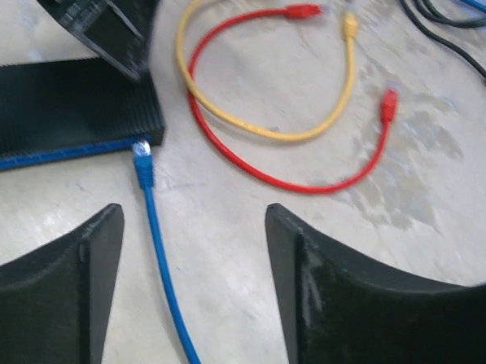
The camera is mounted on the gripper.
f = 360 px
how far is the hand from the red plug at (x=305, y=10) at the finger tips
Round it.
About 29 cm
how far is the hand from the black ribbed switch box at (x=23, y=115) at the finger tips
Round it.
About 15 cm
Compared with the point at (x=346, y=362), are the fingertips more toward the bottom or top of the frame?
Top
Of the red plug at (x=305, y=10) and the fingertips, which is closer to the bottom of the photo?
The fingertips
